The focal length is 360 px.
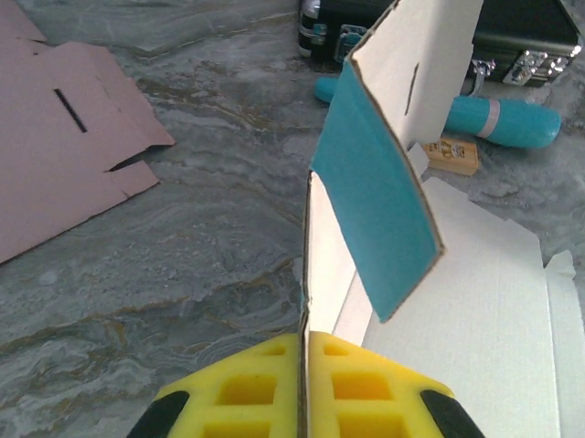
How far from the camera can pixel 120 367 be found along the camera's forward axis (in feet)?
0.736

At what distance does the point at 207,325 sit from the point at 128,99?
8.30 inches

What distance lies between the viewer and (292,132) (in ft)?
1.118

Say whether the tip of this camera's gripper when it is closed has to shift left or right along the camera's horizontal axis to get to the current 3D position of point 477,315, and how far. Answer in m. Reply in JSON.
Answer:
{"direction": "right", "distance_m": 0.133}

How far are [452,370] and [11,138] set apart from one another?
36.7 cm

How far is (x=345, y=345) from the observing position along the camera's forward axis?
81 mm

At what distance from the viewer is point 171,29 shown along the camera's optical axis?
395 mm

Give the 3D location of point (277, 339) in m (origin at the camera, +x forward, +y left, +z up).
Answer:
(0.085, 0.005, -0.029)

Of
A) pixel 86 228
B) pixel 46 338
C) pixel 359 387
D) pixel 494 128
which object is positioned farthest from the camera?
pixel 494 128

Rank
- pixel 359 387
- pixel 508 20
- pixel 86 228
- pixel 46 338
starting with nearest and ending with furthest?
pixel 359 387 < pixel 46 338 < pixel 86 228 < pixel 508 20

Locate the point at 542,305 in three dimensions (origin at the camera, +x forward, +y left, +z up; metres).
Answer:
(0.277, -0.191, -0.067)

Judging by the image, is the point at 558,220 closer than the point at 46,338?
No

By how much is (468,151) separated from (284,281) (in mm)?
218

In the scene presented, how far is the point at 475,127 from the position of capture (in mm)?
345

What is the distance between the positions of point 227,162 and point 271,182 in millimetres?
44

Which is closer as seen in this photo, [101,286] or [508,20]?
[101,286]

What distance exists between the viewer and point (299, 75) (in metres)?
0.383

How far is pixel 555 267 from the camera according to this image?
11.68 inches

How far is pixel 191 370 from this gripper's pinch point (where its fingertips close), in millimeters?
165

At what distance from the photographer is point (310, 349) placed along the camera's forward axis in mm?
79

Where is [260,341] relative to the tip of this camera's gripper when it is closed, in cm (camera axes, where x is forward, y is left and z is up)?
(15.1, 2.6, -4.8)

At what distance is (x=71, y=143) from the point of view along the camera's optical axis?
0.282 meters

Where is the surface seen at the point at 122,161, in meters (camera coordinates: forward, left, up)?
(0.287, 0.140, 0.046)

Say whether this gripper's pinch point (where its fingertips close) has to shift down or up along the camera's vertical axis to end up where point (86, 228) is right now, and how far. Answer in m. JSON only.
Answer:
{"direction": "up", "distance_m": 0.028}

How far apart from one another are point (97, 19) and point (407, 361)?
1.492 feet

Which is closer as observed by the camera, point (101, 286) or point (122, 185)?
point (101, 286)

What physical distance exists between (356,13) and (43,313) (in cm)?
36.4
